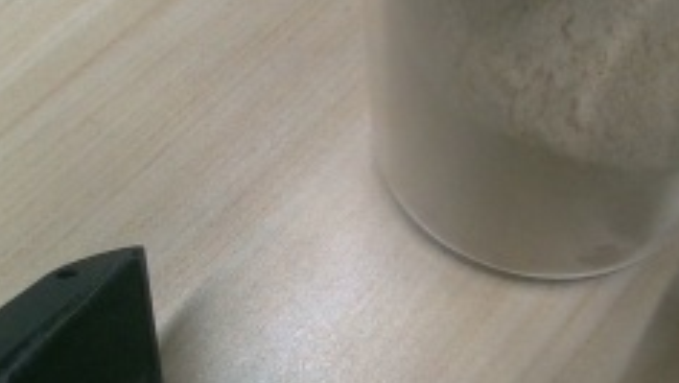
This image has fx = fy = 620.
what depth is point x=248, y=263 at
10.8 cm

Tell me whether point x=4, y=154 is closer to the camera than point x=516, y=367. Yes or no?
No

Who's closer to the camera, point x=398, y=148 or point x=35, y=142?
Point x=398, y=148

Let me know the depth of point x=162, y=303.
10.5 cm

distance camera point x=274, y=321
10.2 cm

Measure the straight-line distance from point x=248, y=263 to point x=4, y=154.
5.4 cm

